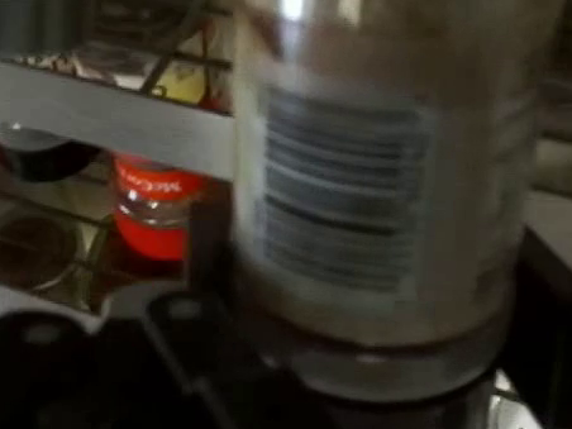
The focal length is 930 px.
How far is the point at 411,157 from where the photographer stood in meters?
0.115

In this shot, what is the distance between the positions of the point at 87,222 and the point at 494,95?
0.877 feet

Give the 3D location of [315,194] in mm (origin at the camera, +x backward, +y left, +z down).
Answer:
(-120, -4, -3)

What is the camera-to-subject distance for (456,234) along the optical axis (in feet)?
0.405

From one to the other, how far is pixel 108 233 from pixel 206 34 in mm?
135

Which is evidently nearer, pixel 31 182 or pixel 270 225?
pixel 270 225

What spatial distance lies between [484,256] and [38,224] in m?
0.266

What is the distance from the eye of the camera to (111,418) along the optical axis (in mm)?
118

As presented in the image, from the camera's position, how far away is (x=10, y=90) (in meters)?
0.233

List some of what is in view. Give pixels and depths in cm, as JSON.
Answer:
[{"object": "spice jar", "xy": [330, 187], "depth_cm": 11.8}]

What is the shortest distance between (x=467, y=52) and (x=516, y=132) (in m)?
0.016

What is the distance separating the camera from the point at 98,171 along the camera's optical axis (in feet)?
1.217

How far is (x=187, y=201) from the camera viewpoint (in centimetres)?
31.2

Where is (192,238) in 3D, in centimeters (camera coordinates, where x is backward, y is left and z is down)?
(-14.8, 1.5, 0.4)

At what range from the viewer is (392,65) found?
0.107 metres

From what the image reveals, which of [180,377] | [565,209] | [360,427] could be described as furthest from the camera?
[565,209]

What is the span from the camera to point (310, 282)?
0.417ft
